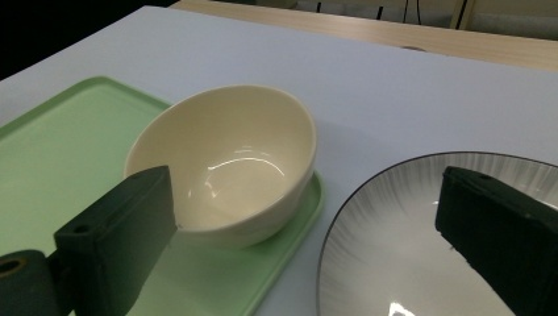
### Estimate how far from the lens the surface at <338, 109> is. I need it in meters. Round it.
0.28

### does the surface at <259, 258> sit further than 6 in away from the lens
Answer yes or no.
yes

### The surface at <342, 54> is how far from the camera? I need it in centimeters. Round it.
34

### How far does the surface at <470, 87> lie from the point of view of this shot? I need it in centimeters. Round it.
27

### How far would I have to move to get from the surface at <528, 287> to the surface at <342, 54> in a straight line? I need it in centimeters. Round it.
32

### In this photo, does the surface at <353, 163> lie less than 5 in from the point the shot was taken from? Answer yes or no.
no

